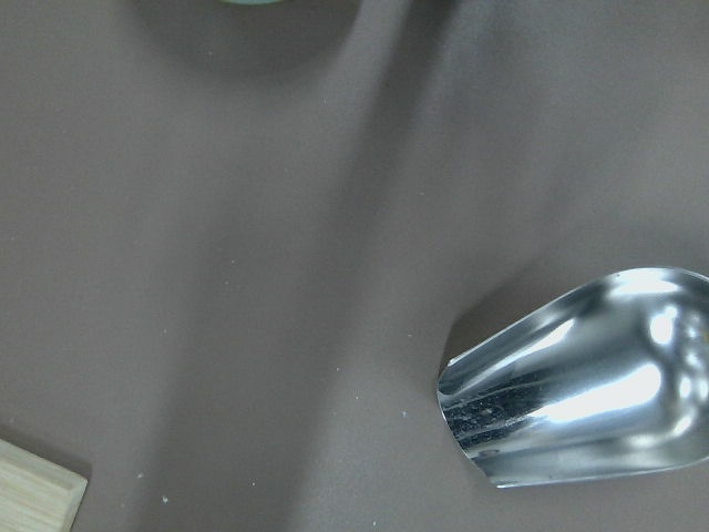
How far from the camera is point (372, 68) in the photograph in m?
0.276

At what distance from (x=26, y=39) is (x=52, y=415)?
212 millimetres

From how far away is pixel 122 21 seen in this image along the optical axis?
0.926 ft

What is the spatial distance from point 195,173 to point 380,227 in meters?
0.106

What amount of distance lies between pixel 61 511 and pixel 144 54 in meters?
0.253

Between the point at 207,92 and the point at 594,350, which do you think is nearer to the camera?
the point at 594,350

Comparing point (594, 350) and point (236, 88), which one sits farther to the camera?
point (236, 88)

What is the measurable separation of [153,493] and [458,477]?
170 mm

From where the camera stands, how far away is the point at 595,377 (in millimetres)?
259

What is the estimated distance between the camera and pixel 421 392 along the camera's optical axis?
279 millimetres

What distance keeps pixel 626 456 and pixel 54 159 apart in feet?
1.126

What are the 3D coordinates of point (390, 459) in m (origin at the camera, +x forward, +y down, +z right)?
(0.280, 0.107, 0.019)

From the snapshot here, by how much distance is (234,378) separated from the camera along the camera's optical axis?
0.284 meters

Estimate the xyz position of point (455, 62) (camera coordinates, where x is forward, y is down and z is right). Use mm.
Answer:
(273, -108, 53)

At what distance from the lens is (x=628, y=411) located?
25.7 centimetres

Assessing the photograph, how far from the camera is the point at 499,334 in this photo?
26.2 cm

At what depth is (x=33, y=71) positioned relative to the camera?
0.286 meters

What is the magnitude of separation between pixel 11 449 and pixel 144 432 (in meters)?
0.074

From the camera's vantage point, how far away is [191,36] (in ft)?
0.920

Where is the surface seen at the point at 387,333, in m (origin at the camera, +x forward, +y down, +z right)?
(0.279, 0.037, 0.017)
